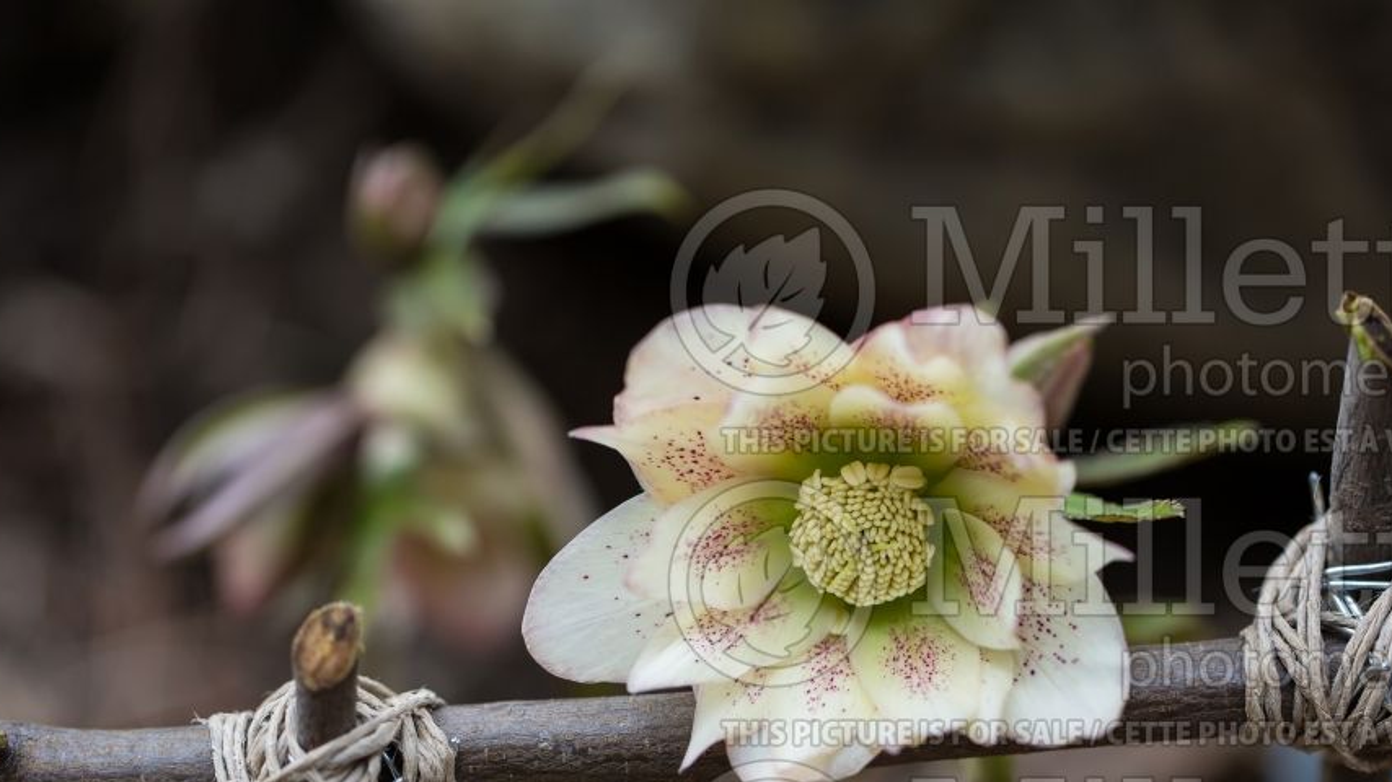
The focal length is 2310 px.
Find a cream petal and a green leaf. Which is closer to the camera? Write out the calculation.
Cream petal: at (727, 359), depth ≈ 25.0 cm
Green leaf: at (561, 206), depth ≈ 37.7 cm
Compare the depths: 25.0 < 37.7
Closer: cream petal
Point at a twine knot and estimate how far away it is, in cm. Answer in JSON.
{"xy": [1387, 637], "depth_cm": 25.8}
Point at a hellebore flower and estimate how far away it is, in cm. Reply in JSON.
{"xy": [838, 546], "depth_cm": 26.0}
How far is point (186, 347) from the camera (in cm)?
55.6
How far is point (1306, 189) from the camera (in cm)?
43.4
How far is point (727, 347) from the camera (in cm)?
25.0
